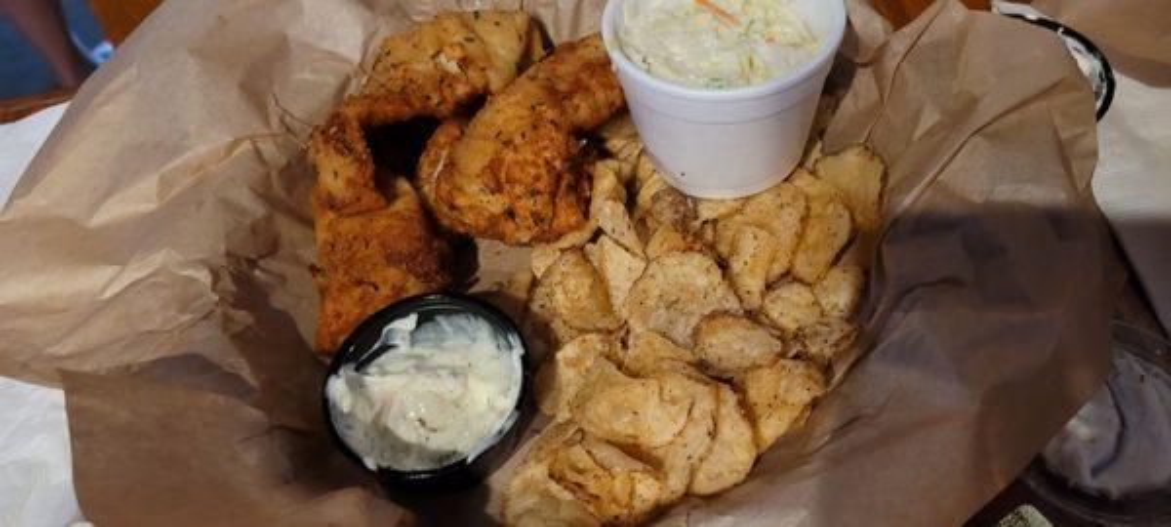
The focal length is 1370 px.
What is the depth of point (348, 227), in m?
0.456
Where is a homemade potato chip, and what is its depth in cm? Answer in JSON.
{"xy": [689, 434], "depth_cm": 40.1}
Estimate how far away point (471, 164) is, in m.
0.452
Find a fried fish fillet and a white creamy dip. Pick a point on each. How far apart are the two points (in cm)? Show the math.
Fried fish fillet: pixel (395, 215), depth ≈ 45.7 cm
White creamy dip: pixel (428, 393), depth ≈ 41.8 cm
Offset across the image ≈ 5.7 cm
Depth offset = 45.7 − 41.8 = 3.9 cm
Distance = √(offset across the image² + depth offset²) = √(5.7² + 3.9²) = 6.9 cm
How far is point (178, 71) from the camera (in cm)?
47.9
